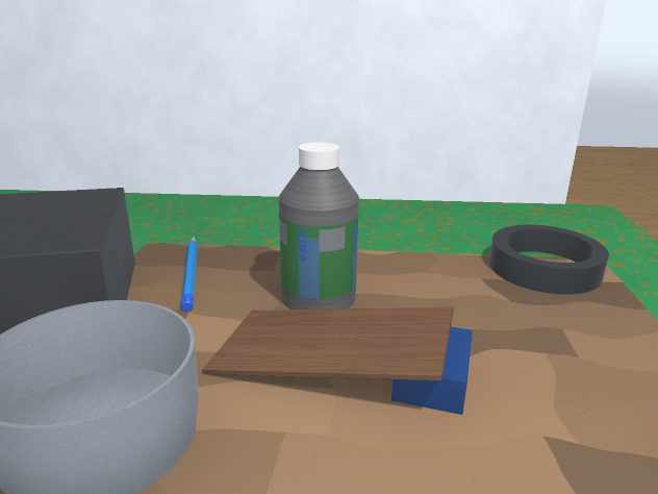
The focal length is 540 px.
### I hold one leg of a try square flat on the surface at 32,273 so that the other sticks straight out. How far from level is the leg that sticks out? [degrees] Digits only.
0

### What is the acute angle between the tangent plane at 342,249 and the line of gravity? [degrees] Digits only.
0

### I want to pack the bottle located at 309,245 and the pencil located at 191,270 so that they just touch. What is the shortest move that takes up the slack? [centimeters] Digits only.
7

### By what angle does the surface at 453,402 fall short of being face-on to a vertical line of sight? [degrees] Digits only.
90

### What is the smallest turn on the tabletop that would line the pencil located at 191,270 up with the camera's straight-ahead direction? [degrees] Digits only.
11

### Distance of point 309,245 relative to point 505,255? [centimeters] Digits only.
19

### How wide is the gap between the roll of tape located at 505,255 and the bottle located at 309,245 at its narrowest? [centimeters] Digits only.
14

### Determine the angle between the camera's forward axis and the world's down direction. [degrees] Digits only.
66

